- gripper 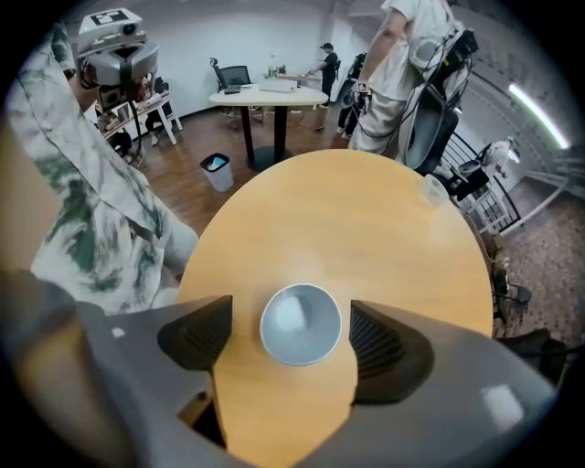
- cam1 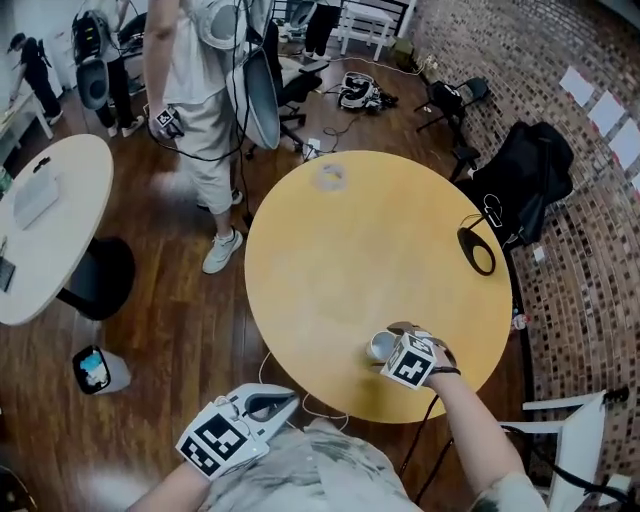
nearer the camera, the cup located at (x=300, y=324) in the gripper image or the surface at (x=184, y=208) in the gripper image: The cup located at (x=300, y=324) in the gripper image.
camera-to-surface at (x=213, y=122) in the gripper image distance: 213.7 cm.
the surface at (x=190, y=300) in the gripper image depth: 18.1 cm.
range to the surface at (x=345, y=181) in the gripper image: 33.5 cm.
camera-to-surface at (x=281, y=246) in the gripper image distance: 24.1 cm.
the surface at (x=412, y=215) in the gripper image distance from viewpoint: 30.8 cm.
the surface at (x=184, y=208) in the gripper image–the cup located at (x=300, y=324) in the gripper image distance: 151.0 cm.
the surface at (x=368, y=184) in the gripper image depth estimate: 34.1 cm.
